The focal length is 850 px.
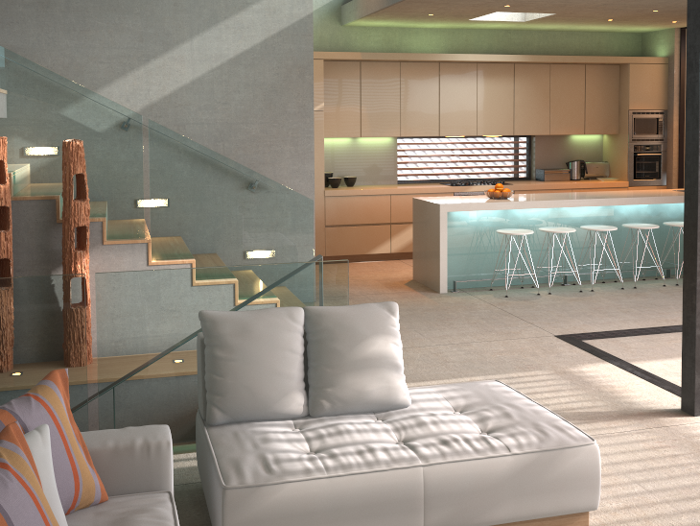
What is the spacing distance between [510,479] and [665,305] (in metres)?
5.04

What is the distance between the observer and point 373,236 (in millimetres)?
10483

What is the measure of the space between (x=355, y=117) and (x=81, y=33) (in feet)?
13.0

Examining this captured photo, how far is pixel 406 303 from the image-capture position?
8.15m

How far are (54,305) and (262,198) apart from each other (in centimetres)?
257

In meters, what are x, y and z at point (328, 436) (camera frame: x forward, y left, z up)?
(3.70, 0.09, -0.73)

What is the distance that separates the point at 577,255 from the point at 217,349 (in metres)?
6.14

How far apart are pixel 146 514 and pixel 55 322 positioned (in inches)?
64.4

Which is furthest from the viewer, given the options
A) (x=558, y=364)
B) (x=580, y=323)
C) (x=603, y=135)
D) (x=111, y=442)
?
(x=603, y=135)

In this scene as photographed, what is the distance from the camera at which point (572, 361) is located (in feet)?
20.4

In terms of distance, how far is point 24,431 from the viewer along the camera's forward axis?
282 centimetres

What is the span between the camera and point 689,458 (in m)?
4.49

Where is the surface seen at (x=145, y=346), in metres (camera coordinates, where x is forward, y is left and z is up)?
(4.45, 1.06, -0.43)

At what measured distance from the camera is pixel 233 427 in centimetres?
383

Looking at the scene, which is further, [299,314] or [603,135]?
[603,135]

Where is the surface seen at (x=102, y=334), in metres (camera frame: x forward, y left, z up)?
(4.38, 1.26, -0.36)

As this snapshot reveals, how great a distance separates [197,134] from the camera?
7711 millimetres

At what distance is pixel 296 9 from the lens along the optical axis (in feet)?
25.5

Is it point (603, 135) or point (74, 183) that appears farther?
point (603, 135)

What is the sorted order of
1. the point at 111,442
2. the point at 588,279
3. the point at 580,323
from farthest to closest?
the point at 588,279, the point at 580,323, the point at 111,442

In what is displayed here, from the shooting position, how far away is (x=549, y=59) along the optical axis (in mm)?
10751

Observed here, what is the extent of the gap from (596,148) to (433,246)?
4.33m

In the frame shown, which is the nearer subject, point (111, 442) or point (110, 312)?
point (111, 442)
